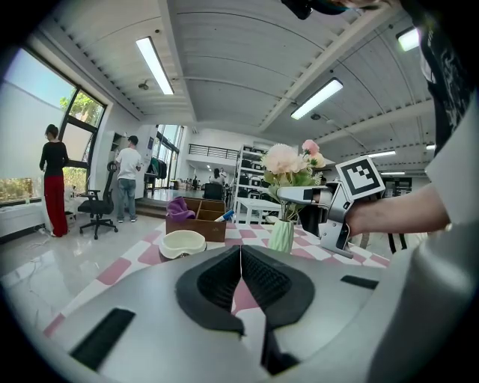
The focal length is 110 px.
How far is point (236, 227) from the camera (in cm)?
50.9
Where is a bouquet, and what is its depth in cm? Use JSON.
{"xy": [288, 167], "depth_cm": 23.2}
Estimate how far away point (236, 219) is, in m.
2.463
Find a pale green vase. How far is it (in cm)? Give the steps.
Location: (283, 230)
Endpoints: (271, 233), (293, 238)
Size in pixels = sqrt((293 - 271)^2 + (238 - 233)^2) = 23 px
Physical size: about 4.8 cm
Distance from the camera = focal length * physical size / size in pixels = 110 * 4.8 / 23 = 23.0 cm
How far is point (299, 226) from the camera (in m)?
0.596
